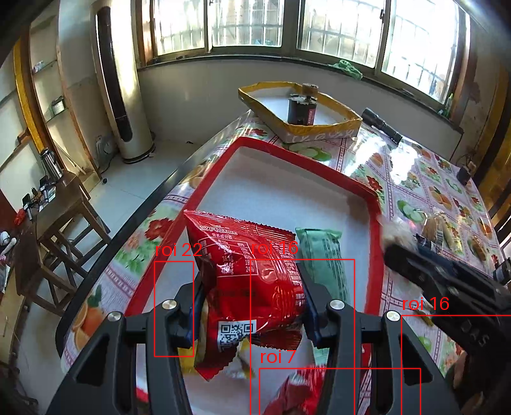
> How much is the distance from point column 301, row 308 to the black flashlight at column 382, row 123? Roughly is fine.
approximately 64 centimeters
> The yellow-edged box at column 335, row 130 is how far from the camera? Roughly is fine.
approximately 32 centimeters
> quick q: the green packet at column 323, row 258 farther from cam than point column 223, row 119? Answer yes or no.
no
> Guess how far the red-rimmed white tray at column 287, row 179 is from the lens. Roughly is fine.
approximately 24 centimeters
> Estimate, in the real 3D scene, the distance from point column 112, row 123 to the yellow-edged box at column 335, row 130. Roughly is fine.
approximately 182 centimeters
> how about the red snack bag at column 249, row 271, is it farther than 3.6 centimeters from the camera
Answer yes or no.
yes
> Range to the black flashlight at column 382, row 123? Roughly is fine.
approximately 47 centimeters
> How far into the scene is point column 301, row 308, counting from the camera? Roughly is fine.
approximately 8 centimeters
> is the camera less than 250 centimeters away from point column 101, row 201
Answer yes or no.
yes
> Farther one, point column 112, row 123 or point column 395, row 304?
point column 112, row 123
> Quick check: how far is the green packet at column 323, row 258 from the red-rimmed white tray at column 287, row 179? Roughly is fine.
approximately 11 centimeters
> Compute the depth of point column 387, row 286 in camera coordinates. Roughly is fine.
approximately 20 centimeters
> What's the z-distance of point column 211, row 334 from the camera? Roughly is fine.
approximately 7 centimeters
